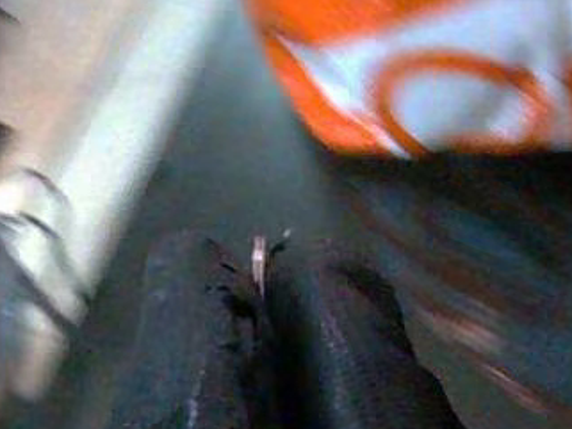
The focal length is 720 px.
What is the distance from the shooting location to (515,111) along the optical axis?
0.220 m

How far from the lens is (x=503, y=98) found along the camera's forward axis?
0.218m

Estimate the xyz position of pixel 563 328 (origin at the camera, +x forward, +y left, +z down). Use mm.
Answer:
(199, -72, 30)

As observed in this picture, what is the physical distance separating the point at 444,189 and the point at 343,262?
160mm

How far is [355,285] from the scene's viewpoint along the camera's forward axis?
0.260 feet

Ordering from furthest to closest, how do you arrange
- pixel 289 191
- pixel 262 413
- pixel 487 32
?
pixel 289 191 → pixel 487 32 → pixel 262 413

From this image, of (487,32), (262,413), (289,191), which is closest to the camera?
(262,413)

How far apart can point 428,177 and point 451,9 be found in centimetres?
6.3

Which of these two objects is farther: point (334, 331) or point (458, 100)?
point (458, 100)

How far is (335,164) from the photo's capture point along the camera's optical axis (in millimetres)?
262

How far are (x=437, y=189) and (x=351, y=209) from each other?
28 millimetres

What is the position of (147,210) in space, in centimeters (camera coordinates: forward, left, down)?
(28.7, 5.6, -0.2)

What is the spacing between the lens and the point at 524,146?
0.232 meters

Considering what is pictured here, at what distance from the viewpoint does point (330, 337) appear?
0.071 metres

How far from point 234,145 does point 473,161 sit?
94 millimetres

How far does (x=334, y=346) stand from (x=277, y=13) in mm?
172

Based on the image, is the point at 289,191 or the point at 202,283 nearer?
the point at 202,283

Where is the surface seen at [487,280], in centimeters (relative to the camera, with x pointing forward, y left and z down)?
(21.4, -5.7, 1.9)

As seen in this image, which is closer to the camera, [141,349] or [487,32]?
[141,349]

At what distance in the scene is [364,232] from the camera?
9.44 inches

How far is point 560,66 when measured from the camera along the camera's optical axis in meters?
0.198

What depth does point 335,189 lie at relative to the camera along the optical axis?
0.252 m

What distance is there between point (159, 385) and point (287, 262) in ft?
0.085
